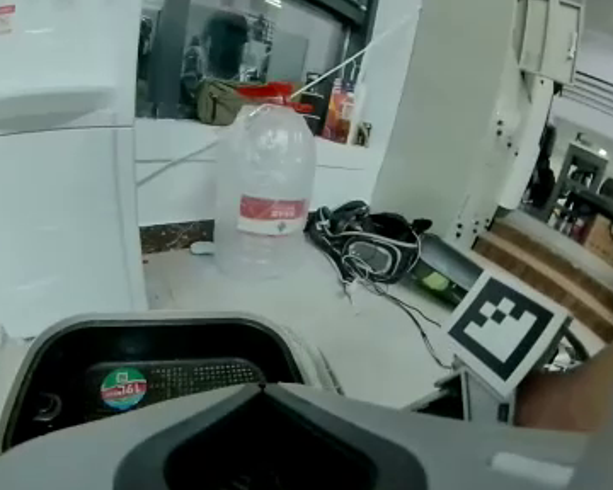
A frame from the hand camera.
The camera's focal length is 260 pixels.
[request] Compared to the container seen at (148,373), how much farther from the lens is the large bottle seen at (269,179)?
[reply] 0.337 m
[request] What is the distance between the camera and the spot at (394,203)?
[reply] 1.244 m
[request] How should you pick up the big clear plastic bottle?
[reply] Grip it gently, since its thin plastic walls could crumple if squeezed hard.
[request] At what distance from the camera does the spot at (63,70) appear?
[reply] 0.214 m
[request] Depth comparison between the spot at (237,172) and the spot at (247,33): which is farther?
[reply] the spot at (247,33)
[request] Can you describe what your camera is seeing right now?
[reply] I see a light-colored surface with a big clear plastic bottle, a tangle of black gear and cables, a black basin with a round sticker, and a black-and-white square marker, with a window behind them.
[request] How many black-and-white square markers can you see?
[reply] There is one black-and-white square marker.
